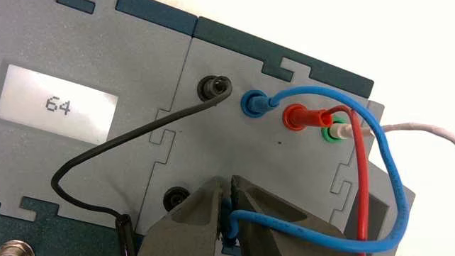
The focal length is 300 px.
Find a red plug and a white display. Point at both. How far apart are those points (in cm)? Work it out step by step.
Red plug: at (299, 117), depth ≈ 14.7 cm
White display: at (48, 103), depth ≈ 13.8 cm
Gap in the image plane ≈ 11.8 cm
Depth gap = 14.7 - 13.8 = 0.9 cm
Straight-line distance = √(gap in the image plane² + depth gap²) = √(11.8² + 0.9²) = 11.8 cm
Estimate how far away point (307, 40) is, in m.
0.197
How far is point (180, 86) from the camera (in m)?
0.146
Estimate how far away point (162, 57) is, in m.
0.143
